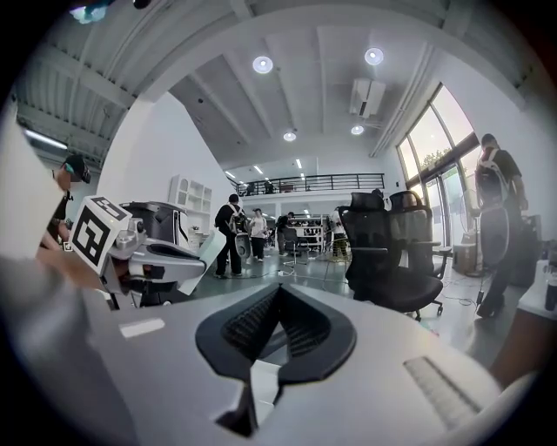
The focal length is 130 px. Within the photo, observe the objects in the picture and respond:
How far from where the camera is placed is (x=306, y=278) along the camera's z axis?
7.392 feet

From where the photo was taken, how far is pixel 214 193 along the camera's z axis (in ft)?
10.874

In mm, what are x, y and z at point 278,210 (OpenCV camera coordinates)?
(-109, -451, 5946)

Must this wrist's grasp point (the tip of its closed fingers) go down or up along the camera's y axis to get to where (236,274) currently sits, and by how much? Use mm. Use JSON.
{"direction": "down", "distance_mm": 967}

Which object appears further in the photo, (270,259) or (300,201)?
(300,201)

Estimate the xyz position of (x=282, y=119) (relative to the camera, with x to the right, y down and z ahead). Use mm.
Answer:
(47, -4469, 5010)

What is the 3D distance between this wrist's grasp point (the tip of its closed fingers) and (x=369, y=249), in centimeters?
63.3

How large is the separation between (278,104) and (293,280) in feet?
20.071

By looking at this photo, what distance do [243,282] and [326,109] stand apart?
6215 millimetres

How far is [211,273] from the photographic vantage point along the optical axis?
224.7cm

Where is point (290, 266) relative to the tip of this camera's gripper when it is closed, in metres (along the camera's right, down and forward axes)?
(0.230, 1.099, 3.080)

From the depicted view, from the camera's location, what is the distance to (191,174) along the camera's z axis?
2.551 meters

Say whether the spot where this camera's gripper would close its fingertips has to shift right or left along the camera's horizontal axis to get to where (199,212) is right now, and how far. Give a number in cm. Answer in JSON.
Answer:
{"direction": "left", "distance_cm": 179.4}

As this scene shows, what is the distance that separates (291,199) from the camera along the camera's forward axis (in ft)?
18.621

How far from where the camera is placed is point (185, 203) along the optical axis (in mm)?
2253

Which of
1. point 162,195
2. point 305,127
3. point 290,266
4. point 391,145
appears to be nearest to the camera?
point 162,195

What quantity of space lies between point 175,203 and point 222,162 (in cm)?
550.9

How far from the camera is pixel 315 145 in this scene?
560.4 centimetres

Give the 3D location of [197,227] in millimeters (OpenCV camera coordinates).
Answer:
(-1767, 160, 2510)

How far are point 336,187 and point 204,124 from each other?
663.0 cm

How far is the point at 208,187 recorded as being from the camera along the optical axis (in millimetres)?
2900

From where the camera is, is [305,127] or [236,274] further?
[305,127]

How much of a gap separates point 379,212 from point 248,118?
6.331 m

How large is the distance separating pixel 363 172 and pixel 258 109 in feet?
17.235

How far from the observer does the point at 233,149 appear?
634.5 centimetres

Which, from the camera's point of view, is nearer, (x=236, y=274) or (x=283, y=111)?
(x=236, y=274)

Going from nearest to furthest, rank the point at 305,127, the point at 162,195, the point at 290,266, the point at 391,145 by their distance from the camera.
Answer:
the point at 162,195 → the point at 290,266 → the point at 391,145 → the point at 305,127
